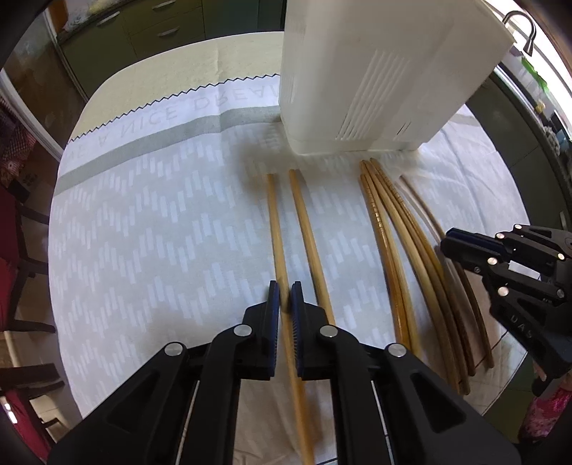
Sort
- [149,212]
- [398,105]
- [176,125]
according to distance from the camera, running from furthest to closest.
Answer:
[176,125] → [149,212] → [398,105]

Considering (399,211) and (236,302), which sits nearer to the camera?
(236,302)

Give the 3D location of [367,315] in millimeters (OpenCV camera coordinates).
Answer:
(55, 53, 131)

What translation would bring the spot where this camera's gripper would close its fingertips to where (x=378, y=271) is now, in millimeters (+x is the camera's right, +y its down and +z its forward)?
(65, -10, 9)

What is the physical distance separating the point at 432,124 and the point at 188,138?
201 millimetres

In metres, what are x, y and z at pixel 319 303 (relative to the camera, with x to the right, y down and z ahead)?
(0.022, 0.042, 0.130)

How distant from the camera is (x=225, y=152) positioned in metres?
0.15

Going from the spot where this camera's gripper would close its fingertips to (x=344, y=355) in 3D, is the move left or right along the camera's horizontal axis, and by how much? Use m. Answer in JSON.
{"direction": "right", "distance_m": 0.021}

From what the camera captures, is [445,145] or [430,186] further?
[445,145]

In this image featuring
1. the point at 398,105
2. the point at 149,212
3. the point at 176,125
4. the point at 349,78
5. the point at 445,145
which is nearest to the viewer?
the point at 349,78

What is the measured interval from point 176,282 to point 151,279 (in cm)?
1.9

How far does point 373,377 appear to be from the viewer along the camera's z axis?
6.5cm

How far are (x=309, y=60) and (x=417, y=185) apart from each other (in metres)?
0.14

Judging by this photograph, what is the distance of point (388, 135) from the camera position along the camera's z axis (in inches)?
5.72

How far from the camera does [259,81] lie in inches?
7.24

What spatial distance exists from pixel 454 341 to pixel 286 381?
139 millimetres

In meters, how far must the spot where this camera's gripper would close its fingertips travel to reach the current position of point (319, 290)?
0.02

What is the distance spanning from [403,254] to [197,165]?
6.58 inches

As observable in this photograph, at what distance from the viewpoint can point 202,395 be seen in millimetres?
47

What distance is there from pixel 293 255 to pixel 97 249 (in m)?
0.15

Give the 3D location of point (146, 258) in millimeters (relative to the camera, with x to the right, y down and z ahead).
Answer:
(-93, 16, 127)

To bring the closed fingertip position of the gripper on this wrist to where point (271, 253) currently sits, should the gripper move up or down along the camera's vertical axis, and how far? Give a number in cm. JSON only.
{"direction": "up", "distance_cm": 2.3}

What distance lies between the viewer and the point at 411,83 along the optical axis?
9.0cm

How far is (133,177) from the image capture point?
5.61 inches

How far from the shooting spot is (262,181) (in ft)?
0.49

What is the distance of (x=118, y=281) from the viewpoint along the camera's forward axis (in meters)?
0.12

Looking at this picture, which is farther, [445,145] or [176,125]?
[445,145]
